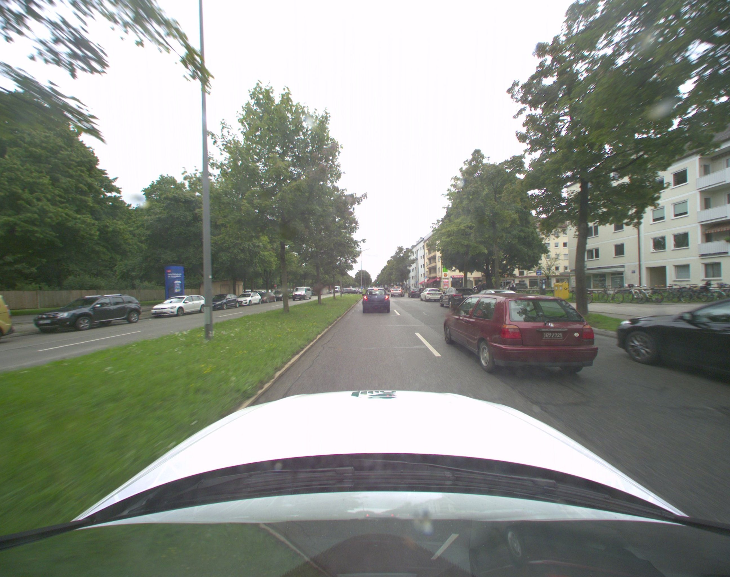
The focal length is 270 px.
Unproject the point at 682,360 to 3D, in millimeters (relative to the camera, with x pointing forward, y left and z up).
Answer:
(4716, -5392, -1257)

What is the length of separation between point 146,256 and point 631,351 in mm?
36773

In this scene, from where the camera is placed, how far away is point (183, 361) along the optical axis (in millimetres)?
4872

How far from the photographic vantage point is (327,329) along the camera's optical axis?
9.51 m

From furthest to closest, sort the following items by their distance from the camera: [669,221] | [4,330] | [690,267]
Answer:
[669,221]
[690,267]
[4,330]

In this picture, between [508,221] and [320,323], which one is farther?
[508,221]

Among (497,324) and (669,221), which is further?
(669,221)

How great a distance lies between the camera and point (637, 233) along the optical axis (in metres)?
29.8

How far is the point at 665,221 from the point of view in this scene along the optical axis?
26967 millimetres

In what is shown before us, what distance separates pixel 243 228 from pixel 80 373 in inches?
288

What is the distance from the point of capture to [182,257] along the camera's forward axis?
101 feet

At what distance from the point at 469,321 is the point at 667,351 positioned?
3.41m

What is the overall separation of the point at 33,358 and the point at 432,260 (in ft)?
239

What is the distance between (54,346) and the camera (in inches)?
331

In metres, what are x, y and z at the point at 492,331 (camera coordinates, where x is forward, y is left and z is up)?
(4.58, -2.06, -0.74)

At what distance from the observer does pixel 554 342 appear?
388 centimetres

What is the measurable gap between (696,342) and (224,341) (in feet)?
30.2

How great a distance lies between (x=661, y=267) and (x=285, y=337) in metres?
40.0

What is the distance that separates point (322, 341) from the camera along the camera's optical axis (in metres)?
7.74

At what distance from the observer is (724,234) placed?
23502mm

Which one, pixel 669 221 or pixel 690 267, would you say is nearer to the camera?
pixel 690 267

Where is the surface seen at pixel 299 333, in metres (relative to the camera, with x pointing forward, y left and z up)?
(7.83, 2.02, -1.32)

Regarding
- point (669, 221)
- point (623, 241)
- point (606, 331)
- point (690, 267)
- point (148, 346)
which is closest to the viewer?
point (606, 331)
